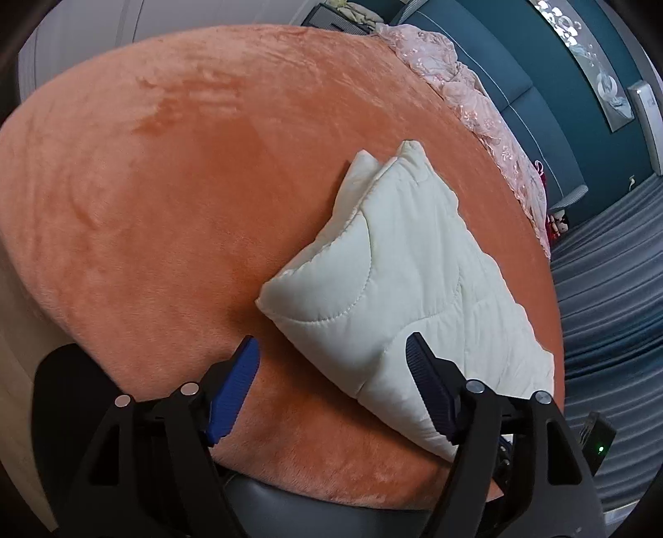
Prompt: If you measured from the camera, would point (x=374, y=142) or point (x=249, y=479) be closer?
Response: Between point (x=249, y=479) and point (x=374, y=142), the nearer to the camera turns out to be point (x=249, y=479).

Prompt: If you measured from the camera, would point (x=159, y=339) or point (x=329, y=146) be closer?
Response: Between point (x=329, y=146) and point (x=159, y=339), the nearer to the camera turns out to be point (x=159, y=339).

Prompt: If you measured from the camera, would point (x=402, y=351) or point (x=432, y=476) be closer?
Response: Between point (x=432, y=476) and point (x=402, y=351), the nearer to the camera turns out to be point (x=402, y=351).

